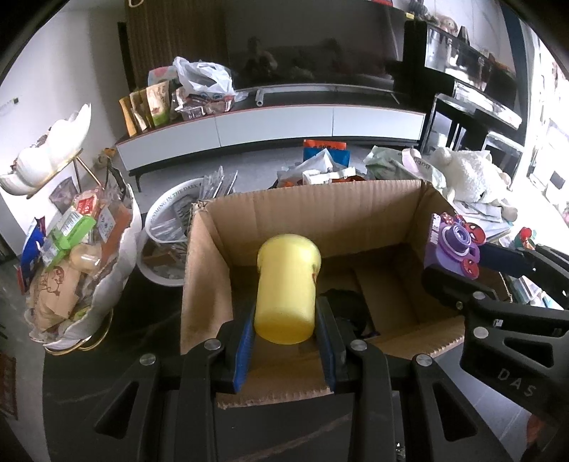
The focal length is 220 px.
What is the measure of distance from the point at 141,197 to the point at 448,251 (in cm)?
153.5

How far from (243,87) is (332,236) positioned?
1.354m

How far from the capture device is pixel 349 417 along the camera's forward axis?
0.179 metres

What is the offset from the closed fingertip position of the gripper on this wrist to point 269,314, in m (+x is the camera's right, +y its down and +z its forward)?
(-0.007, -0.003, -0.031)

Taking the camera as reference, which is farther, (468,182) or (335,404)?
(468,182)

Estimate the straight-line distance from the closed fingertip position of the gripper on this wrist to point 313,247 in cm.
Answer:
3.9

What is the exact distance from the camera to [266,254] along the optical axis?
0.127 metres

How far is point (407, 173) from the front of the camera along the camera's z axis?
0.287 meters

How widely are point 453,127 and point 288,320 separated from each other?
79.31 inches

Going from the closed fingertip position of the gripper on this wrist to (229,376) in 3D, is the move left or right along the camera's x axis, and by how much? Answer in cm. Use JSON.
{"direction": "left", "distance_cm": 1.8}

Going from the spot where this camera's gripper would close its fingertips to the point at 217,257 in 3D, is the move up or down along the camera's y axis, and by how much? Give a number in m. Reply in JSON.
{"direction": "up", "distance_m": 0.026}

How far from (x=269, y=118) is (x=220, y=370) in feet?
3.973

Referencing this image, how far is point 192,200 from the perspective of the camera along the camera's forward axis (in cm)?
31.8

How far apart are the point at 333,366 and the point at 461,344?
11.23 inches

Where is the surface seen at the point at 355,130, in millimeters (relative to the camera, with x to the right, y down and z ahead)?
(416, -690, 1127)

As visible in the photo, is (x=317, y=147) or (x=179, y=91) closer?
(x=317, y=147)

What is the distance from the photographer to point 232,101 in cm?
101.4

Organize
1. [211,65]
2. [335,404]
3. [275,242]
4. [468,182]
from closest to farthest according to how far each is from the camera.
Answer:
[275,242], [335,404], [468,182], [211,65]

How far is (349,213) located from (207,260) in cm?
12.9

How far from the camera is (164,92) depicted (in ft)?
2.996

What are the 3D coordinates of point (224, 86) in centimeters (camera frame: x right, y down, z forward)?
(-33.6, -90.2, 95.4)

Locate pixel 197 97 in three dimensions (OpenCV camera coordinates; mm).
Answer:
(-505, -871, 984)

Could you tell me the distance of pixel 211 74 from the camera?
33.92 inches

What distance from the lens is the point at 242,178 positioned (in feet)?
3.962

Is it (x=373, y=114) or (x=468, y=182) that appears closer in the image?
(x=468, y=182)

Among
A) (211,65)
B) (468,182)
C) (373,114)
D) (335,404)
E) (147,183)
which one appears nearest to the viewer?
(335,404)

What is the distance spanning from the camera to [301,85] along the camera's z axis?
1.116 metres
